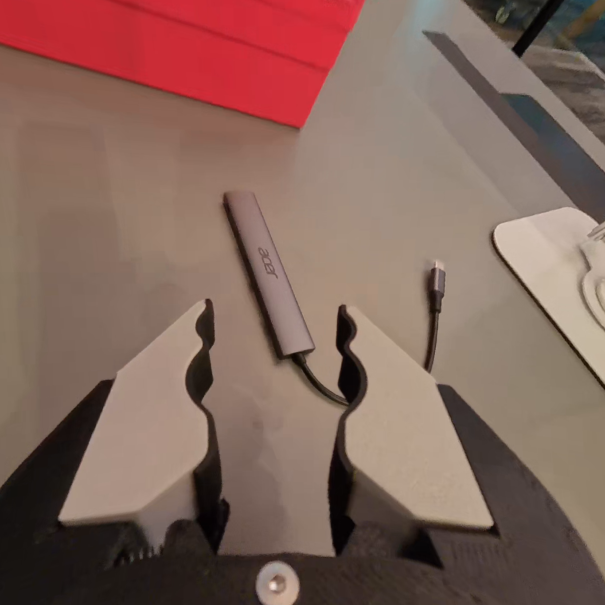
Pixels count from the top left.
> In three-dimensional space, how far apart are the slim grey hub at pixel (267, 274) and the red bin at pixel (126, 16)? Reply in plain English.
Approximately 7.4 inches.
> Next, the distance between the dark strip at pixel (540, 137) and the plug at pixel (439, 279). Reply in plain English.
That's roughly 13.7 inches.
> In the actual world, the surface at (119, 294) is how far from the grey table at pixel (34, 237)? Reply in plain English.
Just about 2.2 inches.
